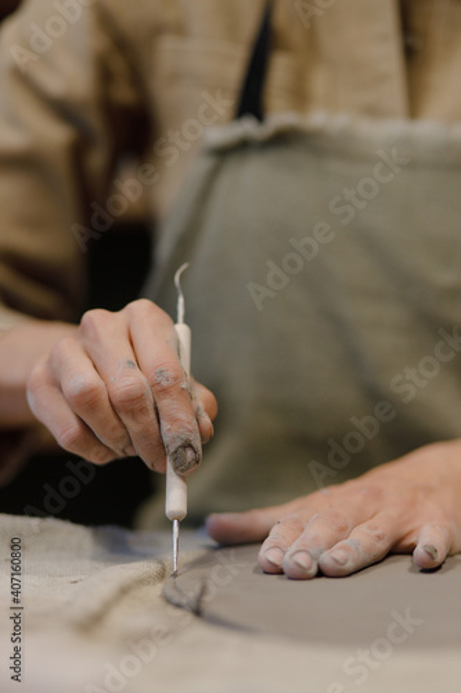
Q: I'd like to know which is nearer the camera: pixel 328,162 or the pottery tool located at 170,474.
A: The pottery tool located at 170,474
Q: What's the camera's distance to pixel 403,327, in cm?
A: 66.9 centimetres
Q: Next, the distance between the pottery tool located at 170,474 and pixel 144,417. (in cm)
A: 3.1 centimetres
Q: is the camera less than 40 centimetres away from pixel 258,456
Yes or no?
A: No
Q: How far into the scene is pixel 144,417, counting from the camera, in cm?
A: 51.7 centimetres
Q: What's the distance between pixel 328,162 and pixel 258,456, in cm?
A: 20.0 centimetres
